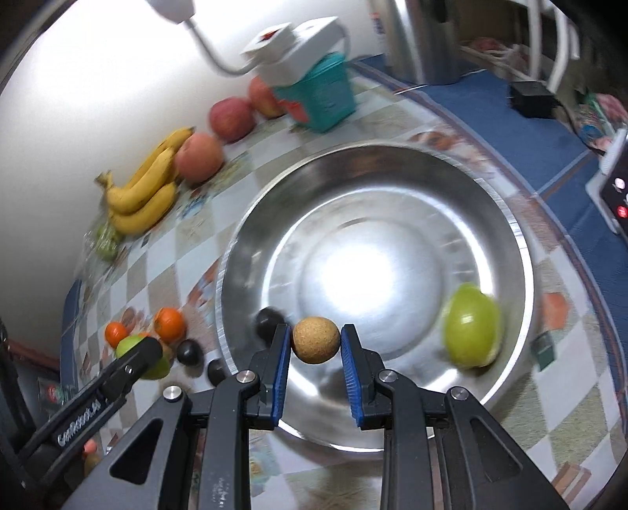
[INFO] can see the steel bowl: yes
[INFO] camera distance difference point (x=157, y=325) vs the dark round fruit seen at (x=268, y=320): 1 inch
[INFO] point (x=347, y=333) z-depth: 4 inches
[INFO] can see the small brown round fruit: yes
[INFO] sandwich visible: no
